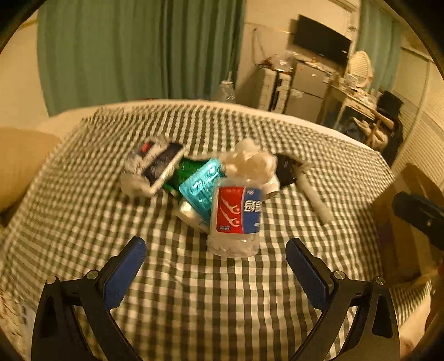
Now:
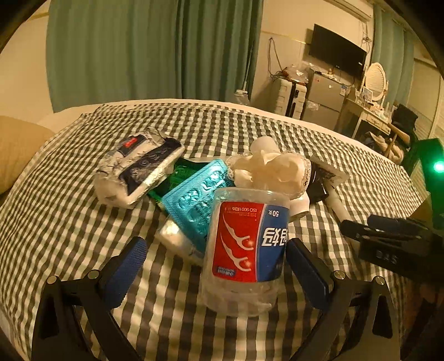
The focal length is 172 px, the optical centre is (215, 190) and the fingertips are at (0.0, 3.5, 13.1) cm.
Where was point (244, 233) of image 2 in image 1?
[234, 204]
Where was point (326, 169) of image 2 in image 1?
[295, 159]
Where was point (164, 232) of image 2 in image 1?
[182, 210]
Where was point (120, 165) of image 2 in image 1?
[140, 166]
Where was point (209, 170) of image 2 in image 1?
[208, 166]
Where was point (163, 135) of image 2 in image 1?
[166, 138]
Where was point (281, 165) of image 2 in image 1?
[255, 162]
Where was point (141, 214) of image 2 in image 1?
[158, 201]
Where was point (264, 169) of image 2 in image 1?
[245, 164]
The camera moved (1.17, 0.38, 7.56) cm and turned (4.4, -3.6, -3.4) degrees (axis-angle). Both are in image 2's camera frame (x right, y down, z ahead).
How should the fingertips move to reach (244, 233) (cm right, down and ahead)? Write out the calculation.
In image 1: (234, 204)
Lens distortion: too large to triangulate
Estimated depth ~ 9.8 cm
Right of the camera = (x - centre x) * depth / focal length = (244 - 215) * 9.8 / 172 = 1.7 cm
Down from the camera = (y - centre y) * depth / focal length = (233 - 190) * 9.8 / 172 = 2.5 cm
From the fingertips = (right, down, depth) - fingertips = (1.7, 2.5, 9.8) - (0.0, 3.5, 13.1) = (1.7, -1.0, -3.3) cm
Between the fingers? maybe
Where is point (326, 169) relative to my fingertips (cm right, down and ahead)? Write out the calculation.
In image 1: (295, 159)
Lens distortion: too large to triangulate
Estimated depth ~ 19.2 cm
Right of the camera ~ 14.8 cm
Down from the camera ~ -2.7 cm
From the fingertips = (right, down, depth) - fingertips = (14.8, -2.7, 19.2) - (0.0, 3.5, 13.1) = (14.8, -6.2, 6.1) cm
Between the fingers? no
